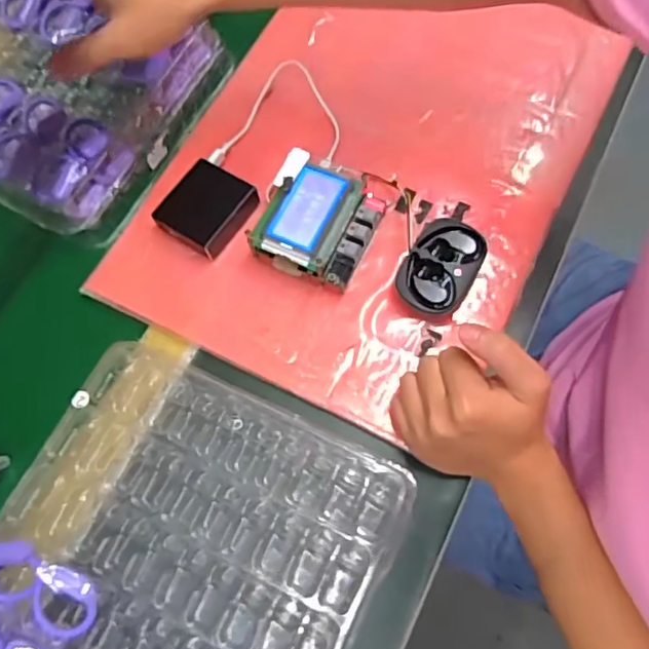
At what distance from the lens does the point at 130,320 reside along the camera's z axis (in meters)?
0.52

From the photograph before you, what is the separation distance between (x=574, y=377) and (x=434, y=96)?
11.92 inches

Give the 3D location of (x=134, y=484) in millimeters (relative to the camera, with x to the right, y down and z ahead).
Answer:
(-143, 119, 442)

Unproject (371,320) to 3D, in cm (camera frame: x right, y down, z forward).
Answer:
(4.0, -0.3, 49.9)

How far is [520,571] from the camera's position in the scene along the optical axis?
590 millimetres

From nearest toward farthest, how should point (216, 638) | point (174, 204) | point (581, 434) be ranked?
point (216, 638), point (581, 434), point (174, 204)

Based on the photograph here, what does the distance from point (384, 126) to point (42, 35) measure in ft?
1.14

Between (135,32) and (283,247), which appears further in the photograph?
(283,247)

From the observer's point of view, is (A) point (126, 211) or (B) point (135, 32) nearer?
(B) point (135, 32)

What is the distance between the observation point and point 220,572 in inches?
16.73

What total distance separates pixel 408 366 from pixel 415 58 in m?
0.33

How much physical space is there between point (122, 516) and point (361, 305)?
25.0 centimetres

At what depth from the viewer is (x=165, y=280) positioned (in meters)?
0.53

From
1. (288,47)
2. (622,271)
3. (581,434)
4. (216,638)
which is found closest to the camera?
(216,638)

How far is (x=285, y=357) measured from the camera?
0.49m

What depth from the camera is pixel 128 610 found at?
1.358 feet

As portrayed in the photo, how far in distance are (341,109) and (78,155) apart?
0.25 meters

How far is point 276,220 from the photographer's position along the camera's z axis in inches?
19.34

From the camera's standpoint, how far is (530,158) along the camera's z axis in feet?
1.79

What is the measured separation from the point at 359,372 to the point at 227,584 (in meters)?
0.19

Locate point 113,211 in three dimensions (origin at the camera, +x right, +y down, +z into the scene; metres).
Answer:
(-0.201, -0.108, 0.557)

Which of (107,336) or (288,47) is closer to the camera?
(107,336)

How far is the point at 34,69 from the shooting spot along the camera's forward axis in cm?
56.4
